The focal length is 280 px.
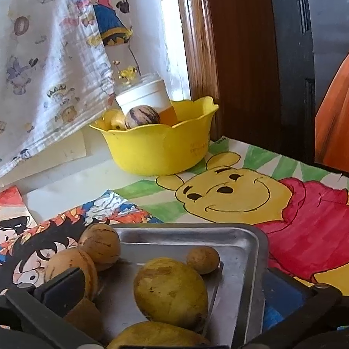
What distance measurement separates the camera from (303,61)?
22.75 inches

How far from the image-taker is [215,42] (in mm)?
499

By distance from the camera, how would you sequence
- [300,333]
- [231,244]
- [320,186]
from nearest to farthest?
[300,333] < [231,244] < [320,186]

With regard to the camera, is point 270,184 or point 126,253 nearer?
point 126,253

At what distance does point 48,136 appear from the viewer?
0.470 metres

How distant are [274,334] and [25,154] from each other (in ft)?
1.621

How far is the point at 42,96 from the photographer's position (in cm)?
44.8

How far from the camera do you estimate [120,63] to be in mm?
509

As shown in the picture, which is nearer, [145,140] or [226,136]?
[145,140]

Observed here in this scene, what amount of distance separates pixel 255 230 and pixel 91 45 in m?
0.429

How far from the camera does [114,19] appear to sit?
50.4 centimetres

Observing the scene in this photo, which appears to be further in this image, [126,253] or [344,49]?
[344,49]

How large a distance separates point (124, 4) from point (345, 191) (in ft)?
1.751

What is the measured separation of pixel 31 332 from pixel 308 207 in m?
0.339

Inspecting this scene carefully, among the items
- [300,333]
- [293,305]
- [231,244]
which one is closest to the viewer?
[300,333]

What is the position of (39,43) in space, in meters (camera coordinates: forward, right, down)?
(0.423, -0.236, -0.238)

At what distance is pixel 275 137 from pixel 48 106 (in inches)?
21.34

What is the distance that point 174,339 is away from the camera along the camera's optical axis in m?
0.132

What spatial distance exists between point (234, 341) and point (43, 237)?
0.928ft

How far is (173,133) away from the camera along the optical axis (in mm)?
400

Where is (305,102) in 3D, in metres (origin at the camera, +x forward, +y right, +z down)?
(0.616, 0.311, -0.179)

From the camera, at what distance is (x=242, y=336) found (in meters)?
0.169

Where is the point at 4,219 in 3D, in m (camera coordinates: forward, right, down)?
(0.411, -0.285, 0.069)
